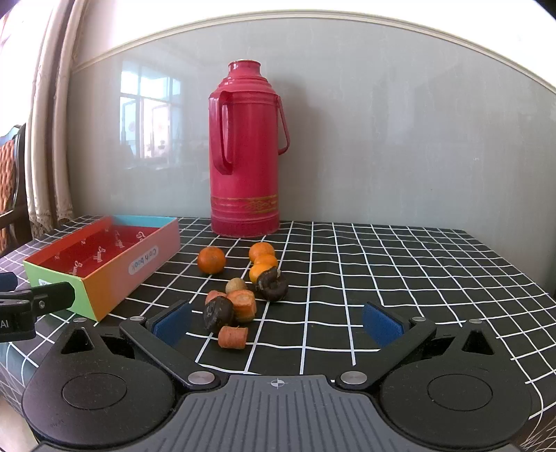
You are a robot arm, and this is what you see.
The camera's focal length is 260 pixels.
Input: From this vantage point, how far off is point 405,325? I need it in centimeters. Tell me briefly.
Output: Along the camera's viewing axis, point 405,325 is 8.6 centimeters out.
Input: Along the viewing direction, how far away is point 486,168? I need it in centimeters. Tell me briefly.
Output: Point 486,168 sits 50.3 centimeters from the camera.
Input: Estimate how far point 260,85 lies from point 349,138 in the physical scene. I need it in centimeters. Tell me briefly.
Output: The segment joining point 349,138 and point 260,85 has a length of 23.7 centimeters.
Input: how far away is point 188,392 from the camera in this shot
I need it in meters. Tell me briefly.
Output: The z-distance from the camera to point 188,392 is 0.051 meters.
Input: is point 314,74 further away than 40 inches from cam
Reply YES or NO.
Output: NO
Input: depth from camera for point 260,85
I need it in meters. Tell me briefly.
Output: The camera is separated from point 260,85 by 0.421 meters.
